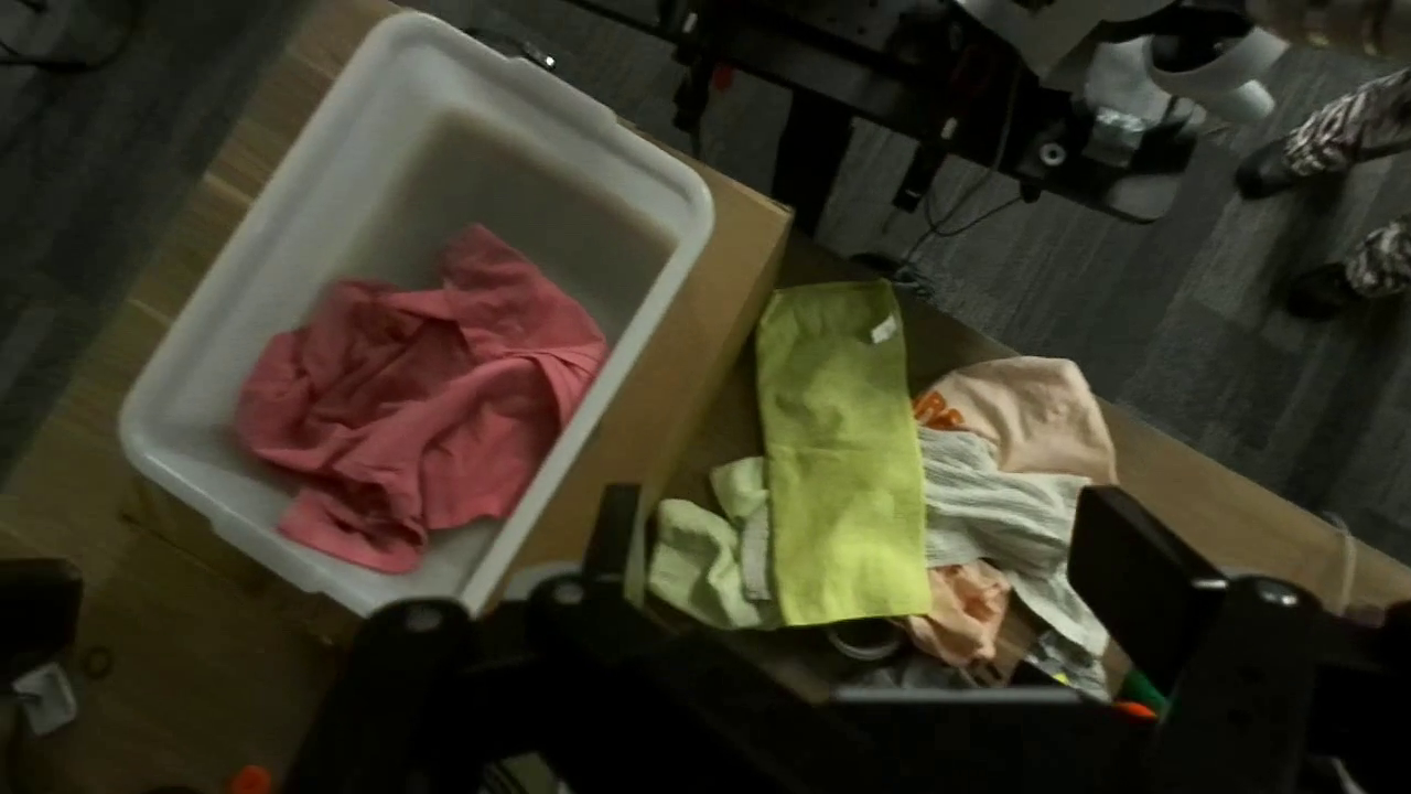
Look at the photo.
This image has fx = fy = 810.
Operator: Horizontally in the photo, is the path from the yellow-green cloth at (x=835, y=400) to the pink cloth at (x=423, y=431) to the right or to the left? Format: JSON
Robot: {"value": "left"}
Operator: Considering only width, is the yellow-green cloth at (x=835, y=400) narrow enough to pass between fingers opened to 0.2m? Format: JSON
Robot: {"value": true}
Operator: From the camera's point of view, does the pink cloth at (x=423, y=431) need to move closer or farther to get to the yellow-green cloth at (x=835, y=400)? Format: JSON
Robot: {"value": "farther"}
